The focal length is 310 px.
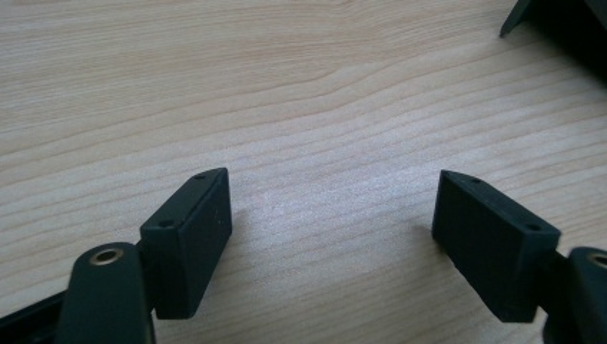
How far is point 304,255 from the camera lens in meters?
0.105

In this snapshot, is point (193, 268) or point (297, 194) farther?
point (297, 194)

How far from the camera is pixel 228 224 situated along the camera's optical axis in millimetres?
93

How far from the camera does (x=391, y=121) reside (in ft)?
0.433

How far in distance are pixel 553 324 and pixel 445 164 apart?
7.2cm

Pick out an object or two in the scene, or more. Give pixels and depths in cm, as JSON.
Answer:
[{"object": "basket", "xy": [550, 22], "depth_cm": 16.4}]

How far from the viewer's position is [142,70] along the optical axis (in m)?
0.143

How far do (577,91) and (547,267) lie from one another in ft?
0.412

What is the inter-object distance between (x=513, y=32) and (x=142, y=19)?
7.60 inches

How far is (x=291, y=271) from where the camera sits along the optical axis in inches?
4.04

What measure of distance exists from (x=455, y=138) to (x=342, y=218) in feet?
0.198

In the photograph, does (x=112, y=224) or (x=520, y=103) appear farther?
(x=520, y=103)

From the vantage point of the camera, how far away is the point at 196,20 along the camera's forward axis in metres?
0.160

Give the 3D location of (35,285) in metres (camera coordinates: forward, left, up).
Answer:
(0.098, 0.086, -0.036)

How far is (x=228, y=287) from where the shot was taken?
0.328ft

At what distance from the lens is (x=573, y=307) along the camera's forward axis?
5.1cm

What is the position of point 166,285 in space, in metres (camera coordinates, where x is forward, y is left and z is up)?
(0.064, 0.029, -0.024)

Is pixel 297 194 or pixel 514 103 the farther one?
pixel 514 103
